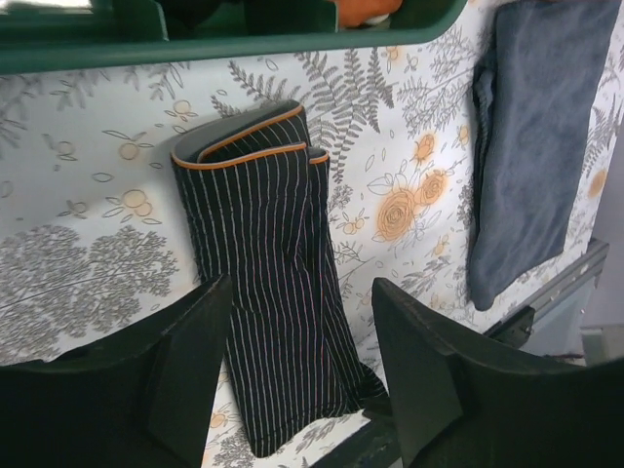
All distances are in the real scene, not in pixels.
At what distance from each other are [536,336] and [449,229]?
36.7cm

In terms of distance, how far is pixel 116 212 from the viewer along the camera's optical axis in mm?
192

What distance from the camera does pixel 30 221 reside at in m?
0.174

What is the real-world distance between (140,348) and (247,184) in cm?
11.8

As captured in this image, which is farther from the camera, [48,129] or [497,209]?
[497,209]

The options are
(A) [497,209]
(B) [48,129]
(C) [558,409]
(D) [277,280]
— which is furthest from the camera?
(A) [497,209]

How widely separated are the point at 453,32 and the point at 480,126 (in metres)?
0.080

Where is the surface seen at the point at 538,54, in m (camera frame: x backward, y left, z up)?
(-0.298, -0.185, 0.145)

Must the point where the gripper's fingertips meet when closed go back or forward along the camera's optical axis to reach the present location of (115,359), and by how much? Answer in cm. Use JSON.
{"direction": "back", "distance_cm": 8.1}

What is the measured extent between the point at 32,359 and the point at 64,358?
166 mm

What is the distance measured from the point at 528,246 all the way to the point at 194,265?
378mm

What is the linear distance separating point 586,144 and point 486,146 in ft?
0.551

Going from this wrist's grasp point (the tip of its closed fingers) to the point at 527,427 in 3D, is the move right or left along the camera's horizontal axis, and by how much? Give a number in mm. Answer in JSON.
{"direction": "right", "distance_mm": 31}

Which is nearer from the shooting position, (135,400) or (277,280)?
(135,400)

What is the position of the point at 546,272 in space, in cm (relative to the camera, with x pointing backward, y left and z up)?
(-51.6, -33.0, -4.8)

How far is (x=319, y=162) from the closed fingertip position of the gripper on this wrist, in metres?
0.078

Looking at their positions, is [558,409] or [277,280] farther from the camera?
[277,280]

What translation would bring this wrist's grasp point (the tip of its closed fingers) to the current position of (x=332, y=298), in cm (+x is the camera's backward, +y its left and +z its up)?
(-12.7, -2.2, -2.6)

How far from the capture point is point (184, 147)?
0.601 feet

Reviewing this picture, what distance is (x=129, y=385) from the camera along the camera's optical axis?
64 millimetres

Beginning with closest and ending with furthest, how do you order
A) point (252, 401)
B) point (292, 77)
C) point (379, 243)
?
point (292, 77) → point (252, 401) → point (379, 243)

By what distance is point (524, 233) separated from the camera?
0.412 meters

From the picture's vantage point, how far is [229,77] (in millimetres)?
196

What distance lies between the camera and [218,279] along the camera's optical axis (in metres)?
0.136

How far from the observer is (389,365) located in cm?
11.8

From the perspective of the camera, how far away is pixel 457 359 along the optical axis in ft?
0.232

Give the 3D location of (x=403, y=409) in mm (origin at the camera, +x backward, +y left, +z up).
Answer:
(-101, -26, -46)
